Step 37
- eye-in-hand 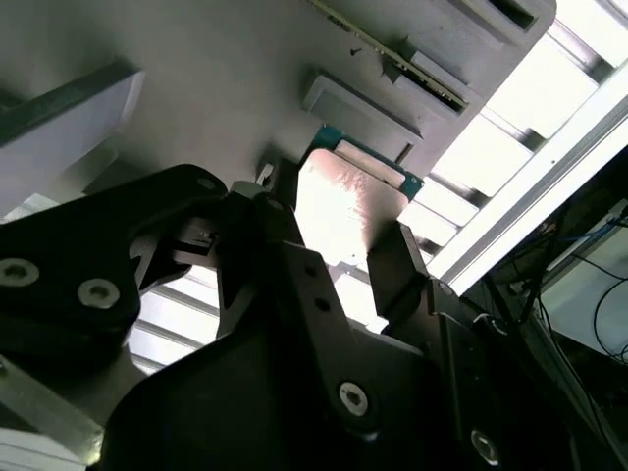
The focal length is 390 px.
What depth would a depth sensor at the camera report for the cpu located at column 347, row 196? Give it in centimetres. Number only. 14.8
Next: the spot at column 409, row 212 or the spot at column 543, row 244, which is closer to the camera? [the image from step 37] spot at column 409, row 212
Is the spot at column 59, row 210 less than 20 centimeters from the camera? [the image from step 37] yes
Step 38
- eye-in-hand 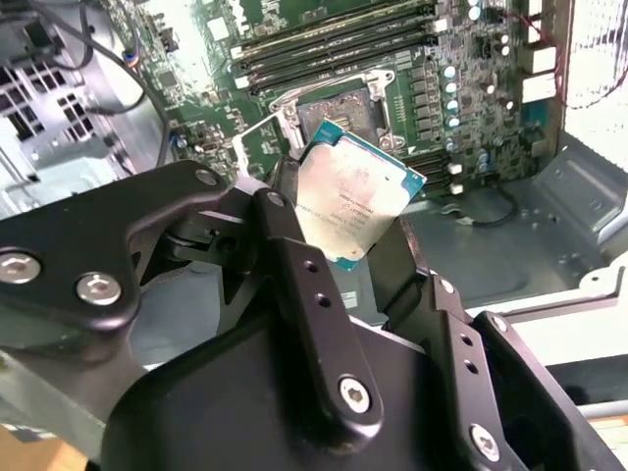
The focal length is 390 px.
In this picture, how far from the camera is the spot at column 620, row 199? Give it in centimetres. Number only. 22.1
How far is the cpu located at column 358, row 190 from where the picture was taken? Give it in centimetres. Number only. 14.9
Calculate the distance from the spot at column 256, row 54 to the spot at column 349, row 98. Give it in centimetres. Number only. 7.9
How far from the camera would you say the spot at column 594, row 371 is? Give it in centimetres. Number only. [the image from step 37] 153.5
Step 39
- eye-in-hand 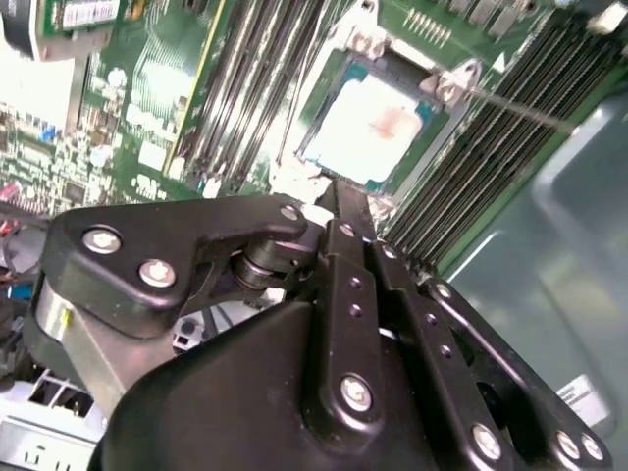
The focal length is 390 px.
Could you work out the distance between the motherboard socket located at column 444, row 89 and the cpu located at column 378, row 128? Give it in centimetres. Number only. 3.5
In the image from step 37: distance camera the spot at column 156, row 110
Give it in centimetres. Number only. 18.4
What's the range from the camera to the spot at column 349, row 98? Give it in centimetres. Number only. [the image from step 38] 31.2
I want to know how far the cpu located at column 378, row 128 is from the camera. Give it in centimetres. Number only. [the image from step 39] 19.0
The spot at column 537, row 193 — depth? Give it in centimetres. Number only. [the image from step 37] 21.3
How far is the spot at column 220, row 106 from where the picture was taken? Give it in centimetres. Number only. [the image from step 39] 19.3
